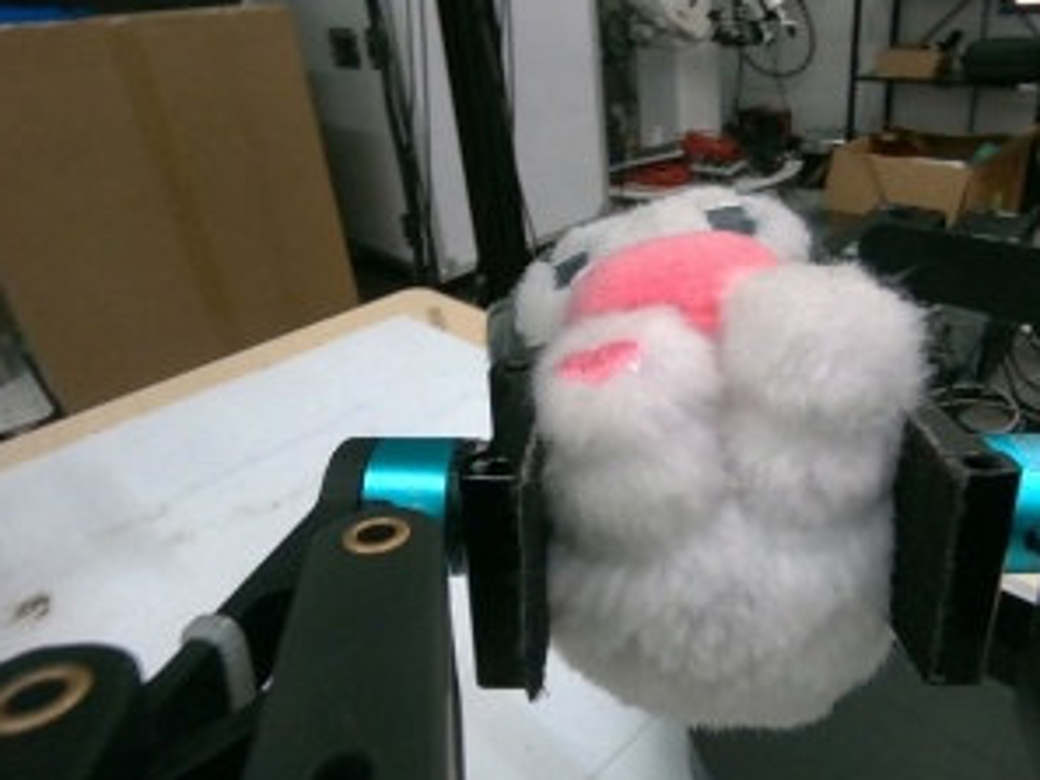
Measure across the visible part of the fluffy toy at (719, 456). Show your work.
Actual size ≈ 3.9 cm
Edges: (544, 456), (898, 456)
Size in pixels = 898 - 544 = 354 px
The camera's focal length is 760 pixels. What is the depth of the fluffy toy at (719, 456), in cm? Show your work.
Depth = focal length · actual size / size in pixels = 760 · 3.9 / 354 = 8.4 cm
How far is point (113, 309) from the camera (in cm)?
172.6
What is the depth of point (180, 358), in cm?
184.1
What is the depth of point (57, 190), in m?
1.588
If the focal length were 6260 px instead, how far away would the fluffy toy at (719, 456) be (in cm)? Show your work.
Depth = focal length · actual size / size in pixels = 6260 · 3.9 / 354 = 69.0 cm
